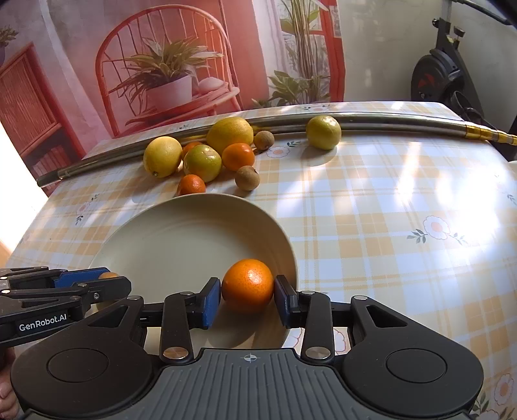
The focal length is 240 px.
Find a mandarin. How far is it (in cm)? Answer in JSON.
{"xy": [247, 284], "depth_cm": 13.2}
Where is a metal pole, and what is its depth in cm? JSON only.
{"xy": [371, 118], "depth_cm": 29.2}
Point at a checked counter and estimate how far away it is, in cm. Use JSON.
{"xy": [387, 210], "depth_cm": 20.8}
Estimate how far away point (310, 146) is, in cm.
30.8
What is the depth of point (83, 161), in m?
0.42
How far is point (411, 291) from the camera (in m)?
0.15
